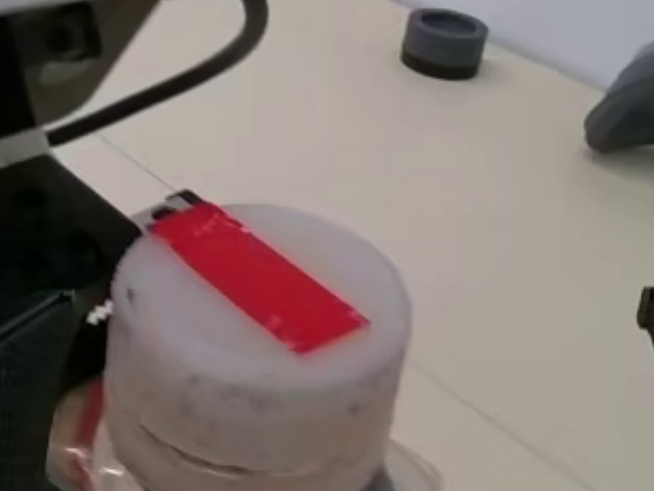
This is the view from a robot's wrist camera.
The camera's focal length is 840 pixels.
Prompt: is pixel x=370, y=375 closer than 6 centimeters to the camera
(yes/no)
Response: No

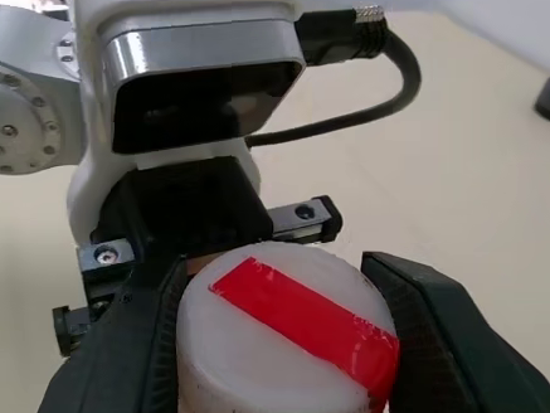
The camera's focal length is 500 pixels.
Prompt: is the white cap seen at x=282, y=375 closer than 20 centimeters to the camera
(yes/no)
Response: Yes

